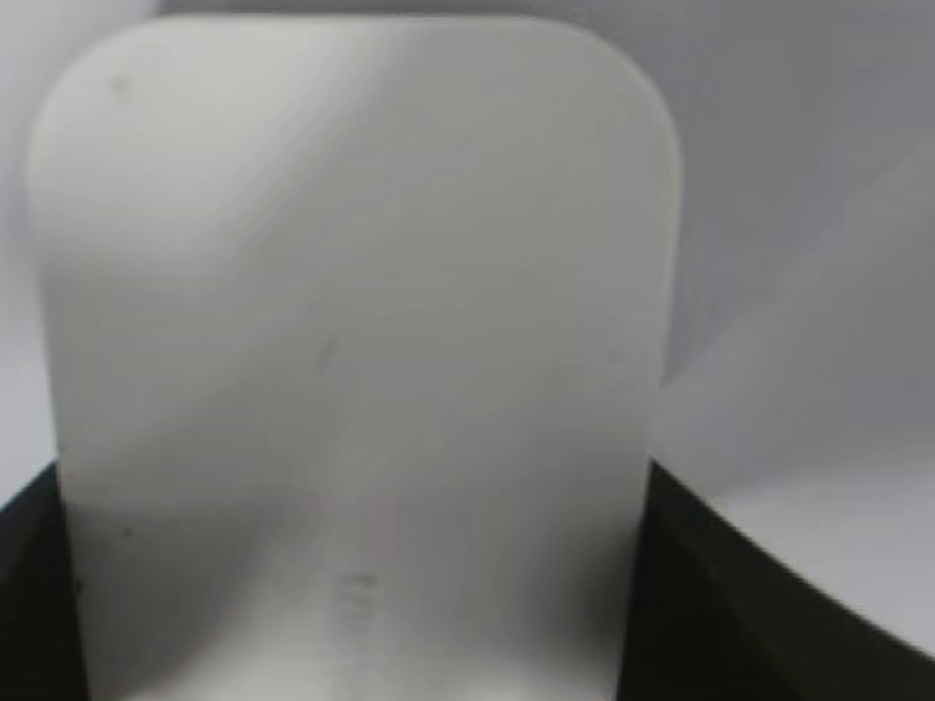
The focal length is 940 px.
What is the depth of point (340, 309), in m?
0.093
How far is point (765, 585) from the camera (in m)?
0.084
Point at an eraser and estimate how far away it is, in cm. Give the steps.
Location: (353, 324)
Edge pixels: (54, 408), (652, 408)
Size in pixels = 652 − 54 = 598 px
Physical size ≈ 6.1 cm
Distance from the camera = focal length × physical size ÷ size in pixels = 940 × 6.1 ÷ 598 = 9.6 cm
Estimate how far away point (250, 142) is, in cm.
8.9
